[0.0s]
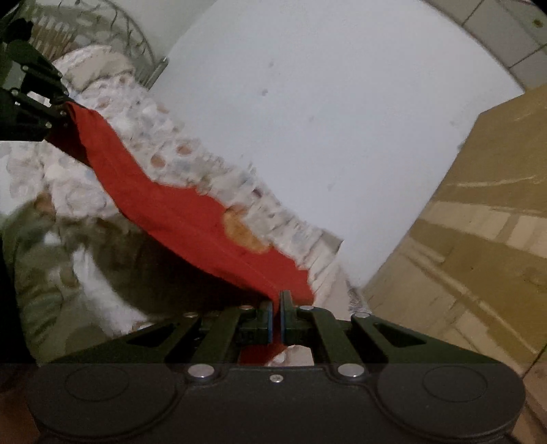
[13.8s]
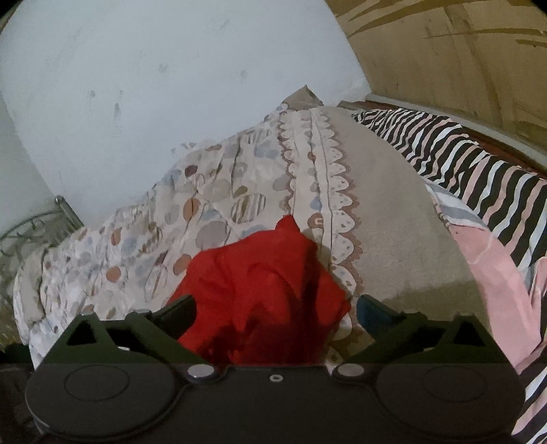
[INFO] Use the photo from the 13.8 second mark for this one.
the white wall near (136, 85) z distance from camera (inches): 46.1
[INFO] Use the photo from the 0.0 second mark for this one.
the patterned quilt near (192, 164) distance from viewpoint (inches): 30.7
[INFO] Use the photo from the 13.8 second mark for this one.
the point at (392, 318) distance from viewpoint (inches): 3.6
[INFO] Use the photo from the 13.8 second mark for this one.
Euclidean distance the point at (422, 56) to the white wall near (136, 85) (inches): 58.3
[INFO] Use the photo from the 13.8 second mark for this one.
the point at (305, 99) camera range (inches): 41.7
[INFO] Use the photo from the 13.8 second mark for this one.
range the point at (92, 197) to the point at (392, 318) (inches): 82.3
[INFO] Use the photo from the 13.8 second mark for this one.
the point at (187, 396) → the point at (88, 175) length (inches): 79.7
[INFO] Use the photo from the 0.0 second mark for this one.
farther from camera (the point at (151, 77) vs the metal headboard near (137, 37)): point at (151, 77)
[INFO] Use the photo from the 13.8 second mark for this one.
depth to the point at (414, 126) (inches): 18.5
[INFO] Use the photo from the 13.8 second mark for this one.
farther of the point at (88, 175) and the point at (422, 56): point at (88, 175)
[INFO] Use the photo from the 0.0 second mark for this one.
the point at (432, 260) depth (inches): 43.3
